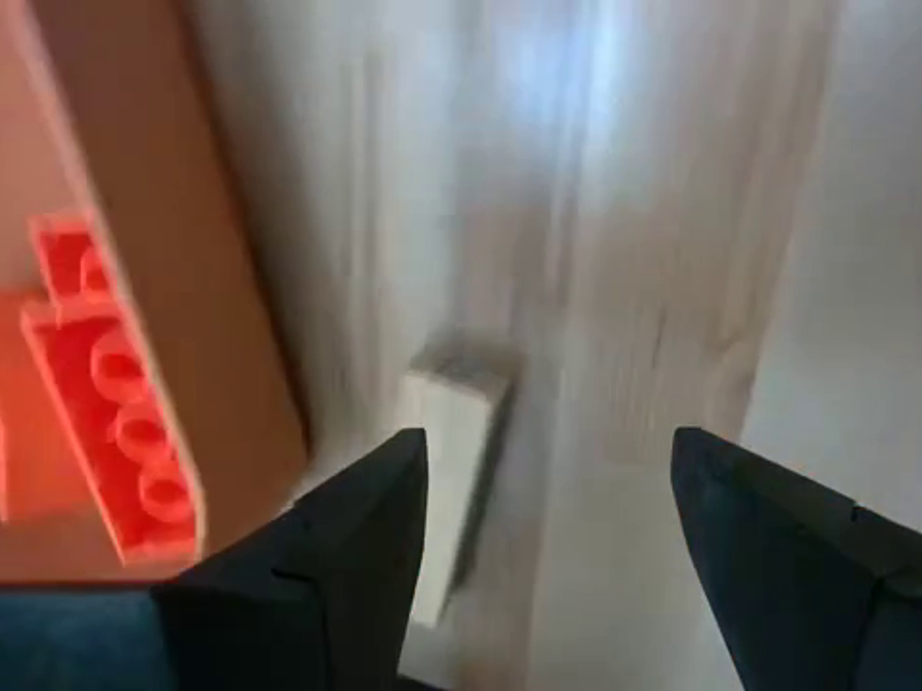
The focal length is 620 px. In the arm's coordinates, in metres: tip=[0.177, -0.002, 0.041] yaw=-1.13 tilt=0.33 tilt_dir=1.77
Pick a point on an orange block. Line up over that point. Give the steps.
Orange block: pixel (14, 467)
Where the gripper would land: (593, 380)
Error right in the image ≈ -0.143 m
Error up in the image ≈ -0.023 m
Image right, in the arm's axes = (cos(yaw), sin(yaw)) = (cos(-1.13), sin(-1.13)) = (0.427, -0.904)
Image up, in the arm's axes = (-sin(yaw), cos(yaw)) = (0.904, 0.427)
Move = error right × image right + error up × image up = -0.143 × (0.427, -0.904) + (-0.023) × (0.904, 0.427) = (-0.082, 0.119) m
Target = tip + move = (0.177, -0.002) + (-0.082, 0.119) = (0.095, 0.117) m
Length of the move = √((-0.082)² + 0.119²) = 0.145 m
Lined up already (within 0.02 m)? 0.145 ≥ 0.02, so no
